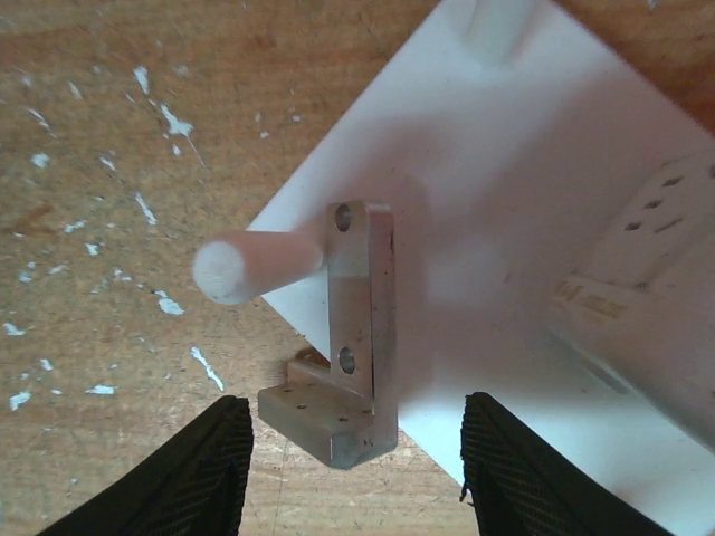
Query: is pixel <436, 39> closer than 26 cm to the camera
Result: Yes
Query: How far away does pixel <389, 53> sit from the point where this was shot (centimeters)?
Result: ~14.1 cm
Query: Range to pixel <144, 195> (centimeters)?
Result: ~15.8 cm
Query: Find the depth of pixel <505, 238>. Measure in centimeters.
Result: ~12.5 cm
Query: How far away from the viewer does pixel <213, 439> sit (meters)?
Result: ~0.074 m
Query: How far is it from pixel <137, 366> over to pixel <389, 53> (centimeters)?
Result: ~14.4 cm
